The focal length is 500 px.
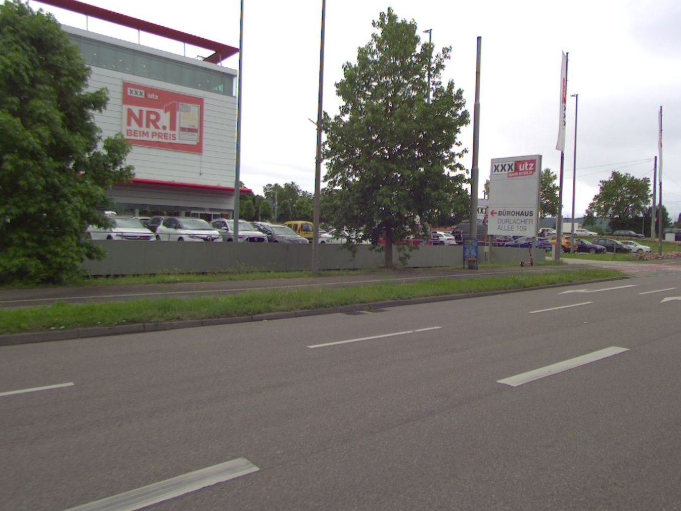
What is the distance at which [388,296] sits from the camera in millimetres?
12468

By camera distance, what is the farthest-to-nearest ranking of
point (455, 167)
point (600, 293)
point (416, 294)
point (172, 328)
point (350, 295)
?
point (455, 167)
point (600, 293)
point (416, 294)
point (350, 295)
point (172, 328)

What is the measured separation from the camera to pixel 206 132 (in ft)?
250

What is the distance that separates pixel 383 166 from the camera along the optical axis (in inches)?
734

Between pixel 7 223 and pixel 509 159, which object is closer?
pixel 7 223

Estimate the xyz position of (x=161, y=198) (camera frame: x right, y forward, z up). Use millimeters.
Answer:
(-25598, 72447, 7891)

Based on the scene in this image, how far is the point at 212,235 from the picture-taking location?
886 inches

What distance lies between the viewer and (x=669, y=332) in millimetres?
8206

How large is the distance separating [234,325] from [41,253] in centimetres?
623

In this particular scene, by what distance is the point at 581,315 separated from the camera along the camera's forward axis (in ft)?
33.4

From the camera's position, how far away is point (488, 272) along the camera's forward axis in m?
19.4

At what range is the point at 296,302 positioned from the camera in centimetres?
1090

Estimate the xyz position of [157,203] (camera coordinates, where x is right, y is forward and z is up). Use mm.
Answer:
(-26003, 72163, 7177)

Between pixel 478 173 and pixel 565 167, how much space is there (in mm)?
8814

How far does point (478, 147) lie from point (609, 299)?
1004 cm

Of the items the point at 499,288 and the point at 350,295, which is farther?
the point at 499,288

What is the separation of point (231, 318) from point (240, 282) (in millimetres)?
5114

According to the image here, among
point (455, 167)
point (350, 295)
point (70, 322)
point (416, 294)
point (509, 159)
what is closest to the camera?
point (70, 322)

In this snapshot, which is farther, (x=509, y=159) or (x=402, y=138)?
(x=509, y=159)

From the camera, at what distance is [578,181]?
139ft

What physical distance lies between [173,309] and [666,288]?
1504 cm

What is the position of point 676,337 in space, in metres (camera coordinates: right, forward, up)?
(5.31, 7.81, -1.25)

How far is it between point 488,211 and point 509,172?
4407 millimetres
